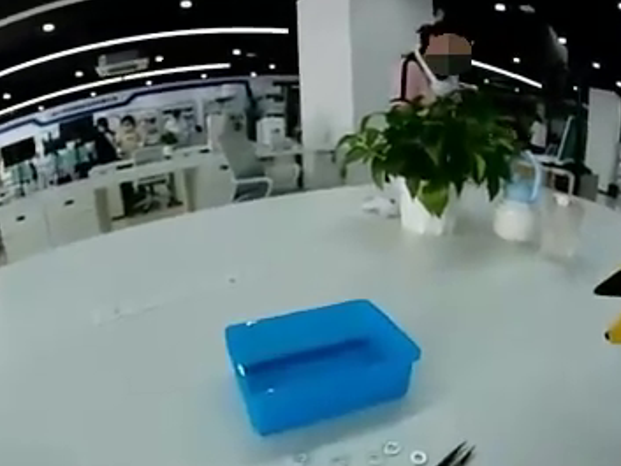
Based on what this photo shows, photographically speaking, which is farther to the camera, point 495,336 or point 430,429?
point 495,336

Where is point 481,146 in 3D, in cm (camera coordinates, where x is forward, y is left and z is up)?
(67.9, -33.6, 18.5)

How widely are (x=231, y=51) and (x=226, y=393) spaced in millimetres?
5002

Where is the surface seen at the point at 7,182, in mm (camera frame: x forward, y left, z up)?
(3362, 3577, 829)

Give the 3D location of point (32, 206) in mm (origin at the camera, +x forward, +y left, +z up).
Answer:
(2000, 1851, 278)

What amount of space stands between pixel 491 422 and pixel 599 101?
575.9cm

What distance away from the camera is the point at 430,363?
388 millimetres

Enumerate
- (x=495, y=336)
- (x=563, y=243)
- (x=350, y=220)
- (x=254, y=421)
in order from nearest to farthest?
(x=254, y=421) → (x=495, y=336) → (x=563, y=243) → (x=350, y=220)

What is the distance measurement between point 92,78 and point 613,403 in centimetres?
525.0

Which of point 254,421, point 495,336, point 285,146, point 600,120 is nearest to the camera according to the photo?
point 254,421

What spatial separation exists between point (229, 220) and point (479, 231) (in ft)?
2.101

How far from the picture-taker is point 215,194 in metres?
2.643

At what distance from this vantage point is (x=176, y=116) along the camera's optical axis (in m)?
4.373

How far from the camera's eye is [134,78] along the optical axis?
13.531 ft

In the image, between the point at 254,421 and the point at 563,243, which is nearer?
the point at 254,421

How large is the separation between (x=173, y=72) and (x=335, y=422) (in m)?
4.940

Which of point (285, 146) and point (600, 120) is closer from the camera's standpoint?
point (285, 146)

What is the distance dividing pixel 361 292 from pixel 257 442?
312mm

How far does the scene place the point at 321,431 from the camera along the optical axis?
0.986ft

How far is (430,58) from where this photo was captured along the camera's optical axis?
1.408 meters

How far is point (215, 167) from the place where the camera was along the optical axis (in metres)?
2.605

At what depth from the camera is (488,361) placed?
0.381 meters

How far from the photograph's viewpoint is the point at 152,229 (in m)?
0.977
